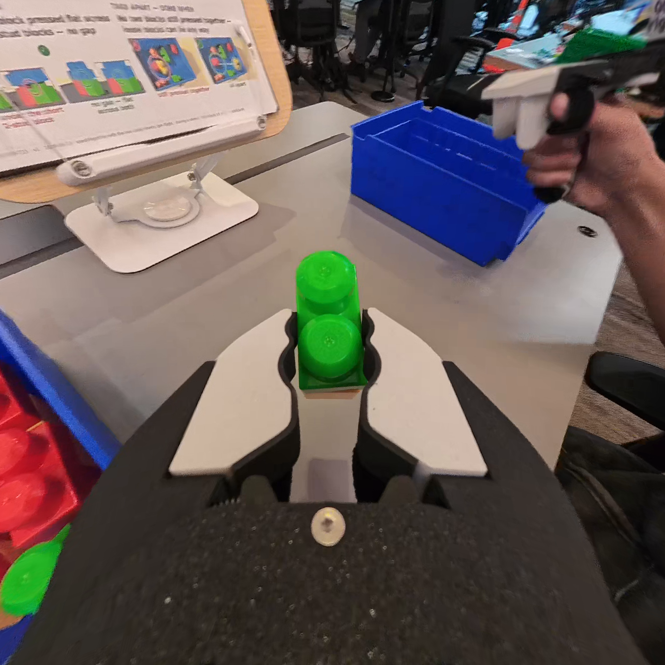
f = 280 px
[request] Would the green two-stud block seen at column 325, row 287 be more than 10 inches from the camera in this shot? Return a boolean.
[reply] False
[request] So how far away from us is the white stand seen at column 162, row 223 in this picture, in inches? Number only.
[reply] 15
[request] Not the pixel distance, the real one: how far is the white stand seen at column 162, row 223 from the blue bin seen at column 432, row 201, in inches? Number only.
[reply] 15
[request] The grey table seen at column 180, row 324 and the blue bin seen at column 432, row 201: which one is nearer to the camera?
[reply] grey table
[request] Between pixel column 362, row 63 and pixel column 442, row 439, which is further from where the shot was taken?
[reply] pixel column 362, row 63
